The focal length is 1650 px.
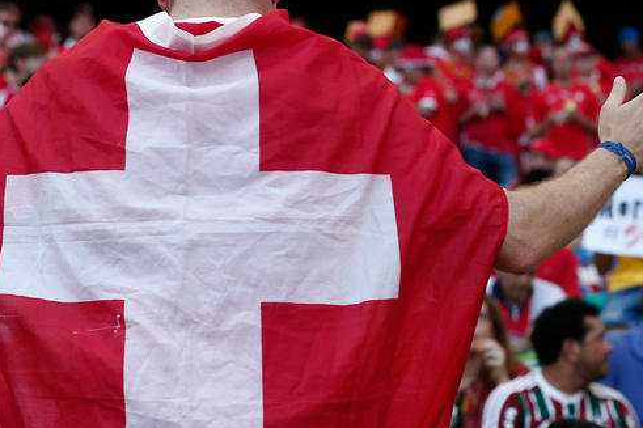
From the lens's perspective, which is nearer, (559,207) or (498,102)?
(559,207)

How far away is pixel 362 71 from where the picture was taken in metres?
2.87

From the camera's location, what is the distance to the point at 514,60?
49.1 ft

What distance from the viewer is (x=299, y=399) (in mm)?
2698

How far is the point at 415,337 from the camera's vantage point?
111 inches

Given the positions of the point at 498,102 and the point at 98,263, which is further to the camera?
the point at 498,102

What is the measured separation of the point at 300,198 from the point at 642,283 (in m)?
6.05

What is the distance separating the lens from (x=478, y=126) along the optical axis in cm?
1337

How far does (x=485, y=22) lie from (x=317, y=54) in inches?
726

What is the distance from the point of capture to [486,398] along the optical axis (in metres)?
6.70

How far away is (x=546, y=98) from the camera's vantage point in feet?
41.1

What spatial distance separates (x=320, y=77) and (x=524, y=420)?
359 centimetres

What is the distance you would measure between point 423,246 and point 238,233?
1.05 ft

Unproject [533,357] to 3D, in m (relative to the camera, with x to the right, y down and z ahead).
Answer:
(0.97, 0.66, 7.57)

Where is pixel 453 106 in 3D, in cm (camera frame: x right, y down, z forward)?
(105, -86, 1312)

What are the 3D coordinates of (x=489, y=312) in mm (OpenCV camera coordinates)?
(709, 415, 7003)

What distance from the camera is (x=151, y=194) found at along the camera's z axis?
9.04ft

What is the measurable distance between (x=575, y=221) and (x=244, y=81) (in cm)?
61

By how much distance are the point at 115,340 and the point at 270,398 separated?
0.27 m

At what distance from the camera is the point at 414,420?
2803mm

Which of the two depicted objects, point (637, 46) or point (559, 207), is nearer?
point (559, 207)
